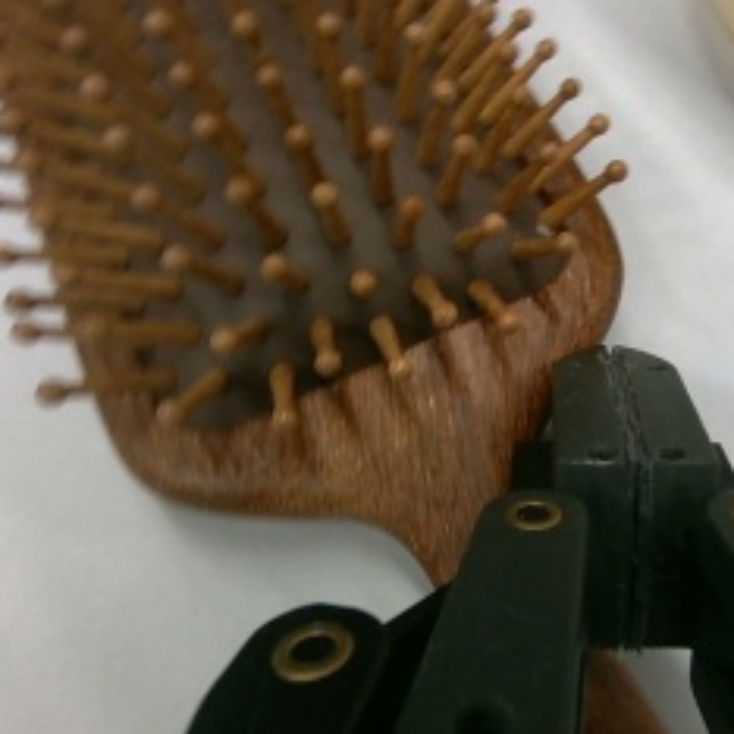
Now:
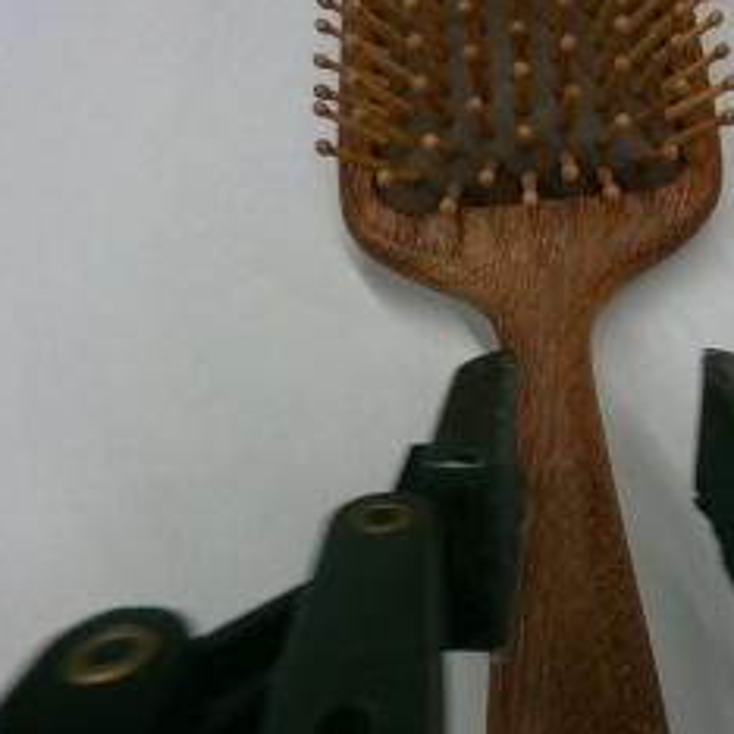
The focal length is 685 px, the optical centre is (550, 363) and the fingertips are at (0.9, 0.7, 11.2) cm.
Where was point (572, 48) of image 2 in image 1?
[387, 143]
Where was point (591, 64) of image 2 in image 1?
[411, 151]
